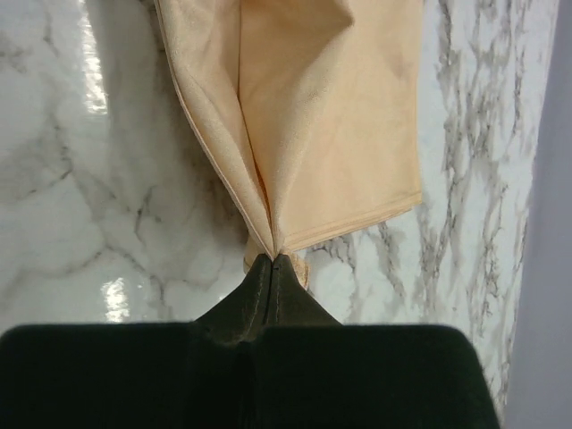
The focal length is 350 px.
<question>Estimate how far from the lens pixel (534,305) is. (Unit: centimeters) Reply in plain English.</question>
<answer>The depth of pixel (534,305) is 50.3 cm.</answer>
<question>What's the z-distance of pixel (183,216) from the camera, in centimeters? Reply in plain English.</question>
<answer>The distance from the camera to pixel (183,216) is 19.9 cm.</answer>
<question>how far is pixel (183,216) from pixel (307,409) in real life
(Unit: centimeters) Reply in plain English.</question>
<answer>From pixel (307,409) to pixel (183,216) it is 18.1 cm.</answer>
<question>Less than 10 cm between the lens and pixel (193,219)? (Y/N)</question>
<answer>N.</answer>
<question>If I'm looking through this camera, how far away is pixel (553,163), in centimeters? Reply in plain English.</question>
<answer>From where the picture was taken, pixel (553,163) is about 47.5 cm away.</answer>
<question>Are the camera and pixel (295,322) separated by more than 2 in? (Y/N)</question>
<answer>Y.</answer>
